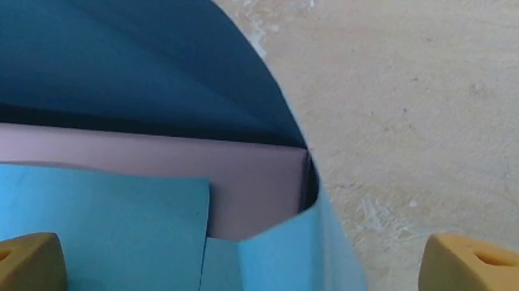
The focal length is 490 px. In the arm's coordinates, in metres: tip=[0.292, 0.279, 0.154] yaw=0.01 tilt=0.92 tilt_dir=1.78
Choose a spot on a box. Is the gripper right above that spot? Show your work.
Box: pixel (243, 185)
Where the gripper would land: (248, 260)
Error right in the picture ≈ -0.003 m
Error up in the picture ≈ 0.016 m
Picture right, in the arm's axes = (cos(yaw), sin(yaw)) = (cos(0.01), sin(0.01)) = (1.000, 0.010)
Picture up, in the arm's axes = (-sin(yaw), cos(yaw)) = (-0.010, 1.000)
Move = error right * picture right + error up * picture up = -0.003 * (1.000, 0.010) + 0.016 * (-0.010, 1.000) = (-0.003, 0.016) m
New position = tip + move = (0.292, 0.279) + (-0.003, 0.016) = (0.289, 0.295) m
Distance to move = sqrt((-0.003)^2 + 0.016^2) = 0.016 m
Lined up (within 0.02 m)? 0.016 < 0.02, so yes
